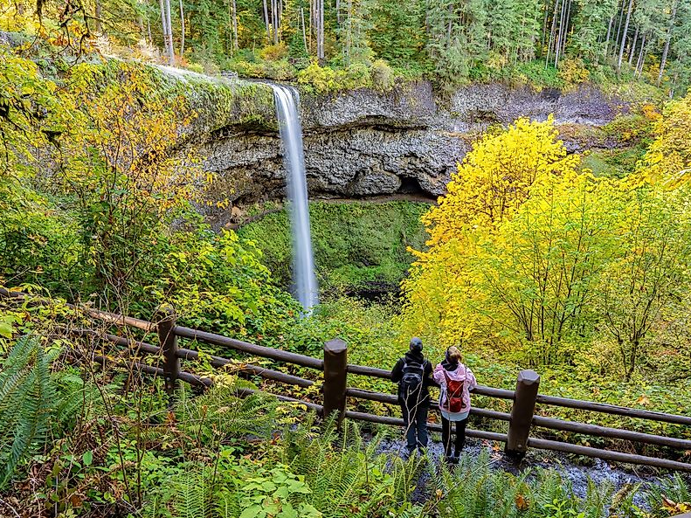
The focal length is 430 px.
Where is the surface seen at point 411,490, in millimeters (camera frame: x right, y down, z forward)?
(574, 2028, 3758)

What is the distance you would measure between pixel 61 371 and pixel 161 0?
23.0 meters

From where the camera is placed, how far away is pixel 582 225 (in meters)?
10.0

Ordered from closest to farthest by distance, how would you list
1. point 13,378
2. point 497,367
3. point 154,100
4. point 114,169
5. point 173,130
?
1. point 13,378
2. point 114,169
3. point 497,367
4. point 173,130
5. point 154,100

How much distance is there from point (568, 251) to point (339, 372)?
7.34 m

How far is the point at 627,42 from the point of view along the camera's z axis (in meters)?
48.7

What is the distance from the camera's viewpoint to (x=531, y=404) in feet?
16.8

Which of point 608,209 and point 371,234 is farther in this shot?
point 371,234

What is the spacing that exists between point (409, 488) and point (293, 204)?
76.3 ft

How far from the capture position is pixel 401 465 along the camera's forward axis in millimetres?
4088

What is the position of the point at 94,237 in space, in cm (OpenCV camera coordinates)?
(-335, -29, 572)

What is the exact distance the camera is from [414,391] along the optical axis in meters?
5.06

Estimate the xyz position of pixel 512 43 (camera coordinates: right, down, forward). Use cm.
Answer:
(1268, -1640, 3265)

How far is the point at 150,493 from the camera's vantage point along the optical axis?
2.97 m

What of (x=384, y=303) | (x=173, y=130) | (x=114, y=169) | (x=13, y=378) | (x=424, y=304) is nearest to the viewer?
(x=13, y=378)

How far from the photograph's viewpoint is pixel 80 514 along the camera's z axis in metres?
2.72

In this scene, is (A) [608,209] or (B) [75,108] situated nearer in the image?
(B) [75,108]

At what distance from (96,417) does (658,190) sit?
12032 mm

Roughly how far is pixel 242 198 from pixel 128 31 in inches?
382

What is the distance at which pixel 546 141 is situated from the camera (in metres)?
14.7

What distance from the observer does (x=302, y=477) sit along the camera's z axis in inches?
127

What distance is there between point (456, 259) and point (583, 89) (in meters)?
29.7

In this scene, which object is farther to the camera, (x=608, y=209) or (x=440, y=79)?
(x=440, y=79)
